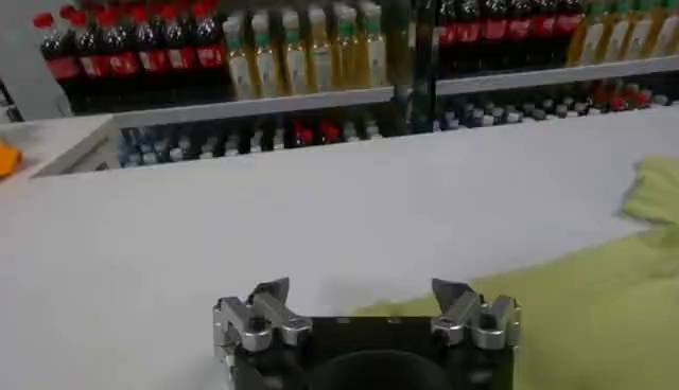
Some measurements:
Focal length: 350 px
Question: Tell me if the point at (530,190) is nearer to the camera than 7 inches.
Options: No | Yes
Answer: No

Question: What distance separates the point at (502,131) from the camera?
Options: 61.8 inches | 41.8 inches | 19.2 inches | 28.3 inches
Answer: 19.2 inches

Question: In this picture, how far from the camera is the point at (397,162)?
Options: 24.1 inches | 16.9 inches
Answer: 16.9 inches

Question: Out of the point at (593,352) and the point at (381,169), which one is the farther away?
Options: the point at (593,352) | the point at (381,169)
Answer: the point at (381,169)

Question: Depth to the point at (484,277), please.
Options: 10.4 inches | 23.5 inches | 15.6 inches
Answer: 10.4 inches

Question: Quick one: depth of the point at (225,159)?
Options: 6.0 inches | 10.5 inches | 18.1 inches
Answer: 18.1 inches

